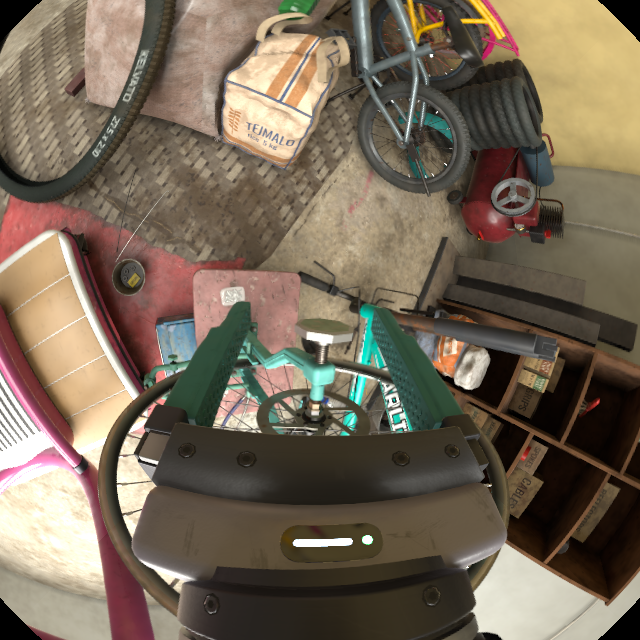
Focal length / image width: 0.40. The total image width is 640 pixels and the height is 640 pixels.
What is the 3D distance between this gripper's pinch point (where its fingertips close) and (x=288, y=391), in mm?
263

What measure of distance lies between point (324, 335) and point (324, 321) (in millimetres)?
56

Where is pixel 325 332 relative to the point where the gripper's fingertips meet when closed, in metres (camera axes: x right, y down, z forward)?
(0.011, 0.016, 0.109)

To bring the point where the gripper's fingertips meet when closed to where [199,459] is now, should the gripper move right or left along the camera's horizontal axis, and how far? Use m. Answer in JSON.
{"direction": "left", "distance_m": 0.023}

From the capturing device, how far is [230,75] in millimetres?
327

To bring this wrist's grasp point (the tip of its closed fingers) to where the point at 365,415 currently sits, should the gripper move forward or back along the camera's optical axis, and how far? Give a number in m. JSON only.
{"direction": "forward", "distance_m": 0.185}

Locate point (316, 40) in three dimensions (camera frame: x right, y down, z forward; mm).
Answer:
(-8, -622, 321)

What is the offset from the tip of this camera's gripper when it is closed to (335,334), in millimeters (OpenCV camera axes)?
(22, 18, 108)

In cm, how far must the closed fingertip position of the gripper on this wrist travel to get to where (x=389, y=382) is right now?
45.5

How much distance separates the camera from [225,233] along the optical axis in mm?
650

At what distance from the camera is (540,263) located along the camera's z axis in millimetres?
1134

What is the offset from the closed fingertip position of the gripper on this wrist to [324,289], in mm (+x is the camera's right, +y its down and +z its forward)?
(20, -97, 666)

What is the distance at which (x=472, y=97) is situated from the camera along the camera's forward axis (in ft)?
2.088

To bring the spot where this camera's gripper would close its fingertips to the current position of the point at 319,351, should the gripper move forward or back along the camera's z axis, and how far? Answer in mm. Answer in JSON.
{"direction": "forward", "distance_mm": 141}

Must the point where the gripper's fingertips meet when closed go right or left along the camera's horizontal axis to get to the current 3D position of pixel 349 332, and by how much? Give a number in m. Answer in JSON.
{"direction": "right", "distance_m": 0.039}

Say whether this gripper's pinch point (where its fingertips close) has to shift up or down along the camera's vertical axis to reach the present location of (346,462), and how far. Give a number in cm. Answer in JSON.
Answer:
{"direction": "down", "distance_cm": 3.6}

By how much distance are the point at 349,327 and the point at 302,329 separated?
60mm

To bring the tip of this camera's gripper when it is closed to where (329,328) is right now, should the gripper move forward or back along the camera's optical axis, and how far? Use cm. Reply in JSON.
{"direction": "forward", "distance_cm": 13.2}

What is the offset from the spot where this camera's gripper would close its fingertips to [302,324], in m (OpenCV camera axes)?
(-0.015, 0.008, 0.130)

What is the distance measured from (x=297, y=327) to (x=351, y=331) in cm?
6.3
